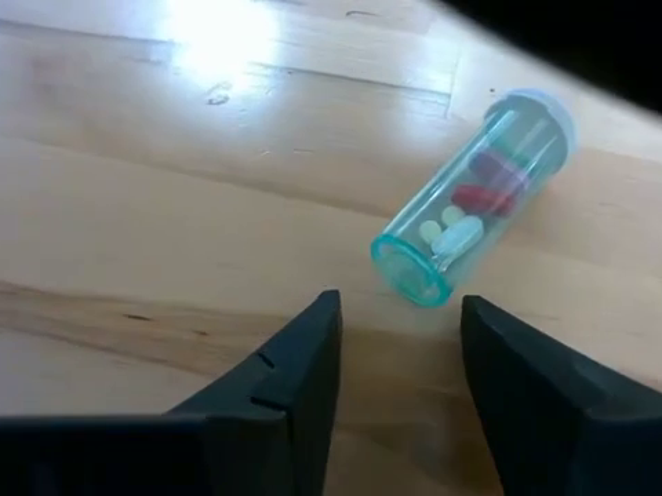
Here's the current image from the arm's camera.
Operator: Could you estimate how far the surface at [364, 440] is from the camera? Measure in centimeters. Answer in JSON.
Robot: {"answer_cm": 9.7}
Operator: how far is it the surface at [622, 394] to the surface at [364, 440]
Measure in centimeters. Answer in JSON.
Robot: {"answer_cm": 5.5}
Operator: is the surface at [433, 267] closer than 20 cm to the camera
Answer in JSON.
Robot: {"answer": true}
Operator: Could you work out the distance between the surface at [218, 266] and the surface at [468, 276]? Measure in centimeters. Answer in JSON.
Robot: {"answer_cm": 6.2}
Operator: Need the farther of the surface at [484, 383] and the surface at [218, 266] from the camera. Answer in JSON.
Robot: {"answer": "surface at [218, 266]"}
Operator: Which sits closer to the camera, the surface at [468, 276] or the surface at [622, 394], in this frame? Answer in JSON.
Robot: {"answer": "surface at [622, 394]"}
